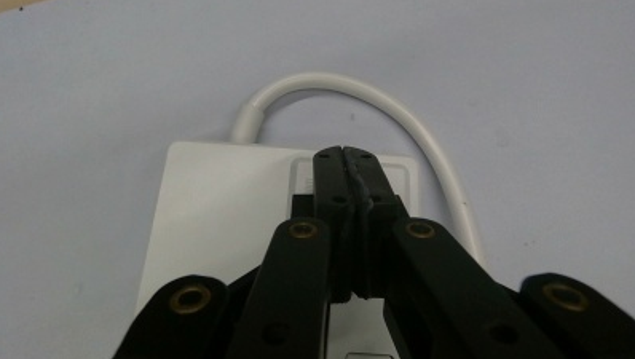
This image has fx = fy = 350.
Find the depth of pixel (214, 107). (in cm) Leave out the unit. 15
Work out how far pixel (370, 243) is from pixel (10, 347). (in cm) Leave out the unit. 13
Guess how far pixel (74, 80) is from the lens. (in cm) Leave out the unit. 15
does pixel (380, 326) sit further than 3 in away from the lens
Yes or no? yes
